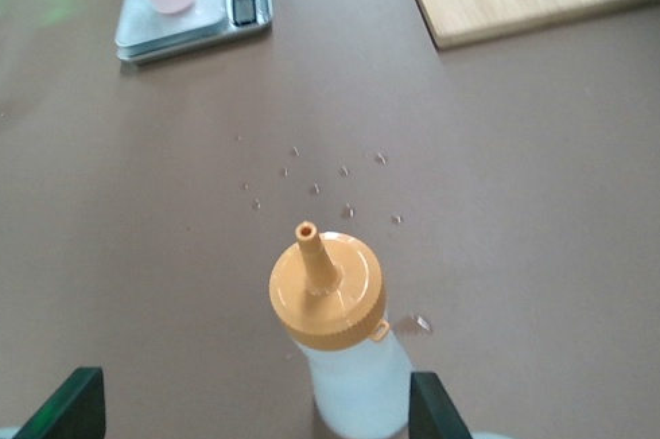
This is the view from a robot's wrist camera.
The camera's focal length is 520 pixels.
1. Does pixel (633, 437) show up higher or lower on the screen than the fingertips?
lower
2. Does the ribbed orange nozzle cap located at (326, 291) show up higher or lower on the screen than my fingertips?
higher
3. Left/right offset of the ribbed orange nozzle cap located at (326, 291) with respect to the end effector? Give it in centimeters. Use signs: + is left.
-2.5
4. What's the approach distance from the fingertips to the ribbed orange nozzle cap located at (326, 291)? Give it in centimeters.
7.0
